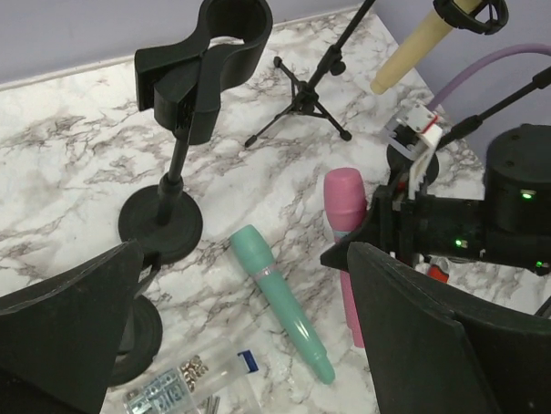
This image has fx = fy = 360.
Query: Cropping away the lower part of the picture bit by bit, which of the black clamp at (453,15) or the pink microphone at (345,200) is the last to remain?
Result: the black clamp
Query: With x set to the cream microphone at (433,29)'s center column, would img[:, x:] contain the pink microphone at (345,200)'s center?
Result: no
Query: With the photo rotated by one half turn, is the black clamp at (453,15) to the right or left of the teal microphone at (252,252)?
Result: left
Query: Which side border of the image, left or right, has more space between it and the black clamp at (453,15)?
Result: left
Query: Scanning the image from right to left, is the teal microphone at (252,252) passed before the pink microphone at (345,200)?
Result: no
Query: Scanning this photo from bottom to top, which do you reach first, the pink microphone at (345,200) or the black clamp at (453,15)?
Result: the pink microphone
